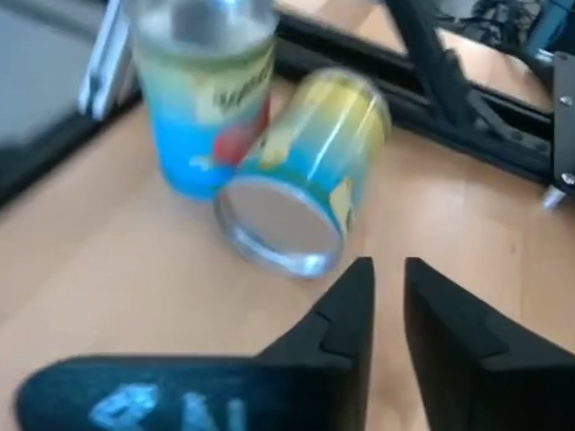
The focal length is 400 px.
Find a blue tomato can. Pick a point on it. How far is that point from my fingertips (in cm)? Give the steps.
Where the fingertips would meet: at (384, 282), depth ≈ 10.9 cm
Blue tomato can: at (288, 203), depth ≈ 17.6 cm
Ahead = object depth - fingertip depth = 17.6 - 10.9 = 6.7 cm
Right of the fingertips ≈ -3.6 cm
Down from the fingertips ≈ -2.4 cm
Straight-line distance = √(ahead² + right² + down²) = √(6.7² + (-3.6)² + (-2.4)²) = 8.0 cm
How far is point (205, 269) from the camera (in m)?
0.210
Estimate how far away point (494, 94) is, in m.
0.347
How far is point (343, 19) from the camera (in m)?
0.409
